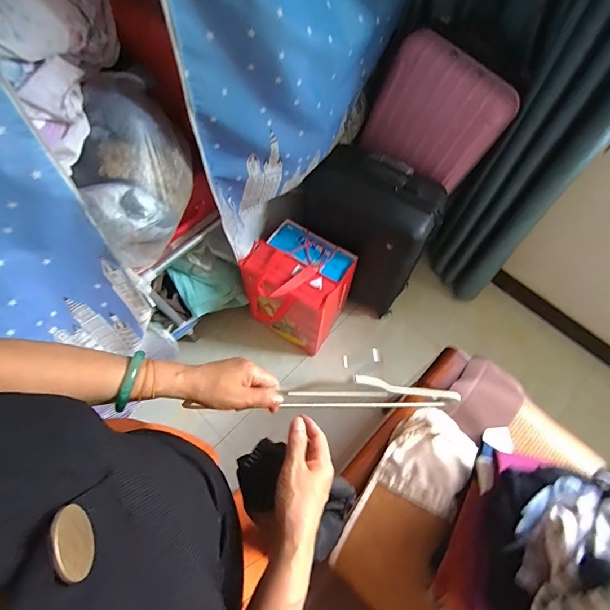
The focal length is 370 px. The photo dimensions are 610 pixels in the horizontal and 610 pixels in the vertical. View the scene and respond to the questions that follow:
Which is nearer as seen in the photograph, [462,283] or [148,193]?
[148,193]

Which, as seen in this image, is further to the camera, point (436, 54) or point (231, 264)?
point (231, 264)

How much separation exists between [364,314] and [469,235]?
480mm

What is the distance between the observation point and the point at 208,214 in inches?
41.68

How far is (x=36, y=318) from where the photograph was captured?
736mm

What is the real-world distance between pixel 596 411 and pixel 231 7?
189.9 centimetres

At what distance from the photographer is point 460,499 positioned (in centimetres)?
63.2

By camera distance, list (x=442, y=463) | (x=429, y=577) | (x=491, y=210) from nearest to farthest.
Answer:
(x=429, y=577)
(x=442, y=463)
(x=491, y=210)

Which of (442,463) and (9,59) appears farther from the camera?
(442,463)

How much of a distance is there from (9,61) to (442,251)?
1.381 metres

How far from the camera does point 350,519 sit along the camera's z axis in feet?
2.402

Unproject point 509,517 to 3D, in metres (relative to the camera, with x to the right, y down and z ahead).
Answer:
(0.276, 0.288, 0.505)

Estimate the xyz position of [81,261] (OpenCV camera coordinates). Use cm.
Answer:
(-43.0, -8.4, 71.9)

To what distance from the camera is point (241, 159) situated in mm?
858

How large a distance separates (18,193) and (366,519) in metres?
0.812

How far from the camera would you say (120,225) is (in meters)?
0.689

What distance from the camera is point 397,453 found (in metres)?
0.773

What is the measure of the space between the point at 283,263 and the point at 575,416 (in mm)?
1454

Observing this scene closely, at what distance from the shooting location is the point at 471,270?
1449mm

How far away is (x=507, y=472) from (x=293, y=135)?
30.55 inches

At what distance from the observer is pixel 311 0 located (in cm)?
66.0

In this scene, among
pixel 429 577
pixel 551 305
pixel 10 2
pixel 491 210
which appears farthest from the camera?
pixel 551 305

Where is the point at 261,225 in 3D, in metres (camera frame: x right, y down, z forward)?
(-0.146, -0.269, 1.262)
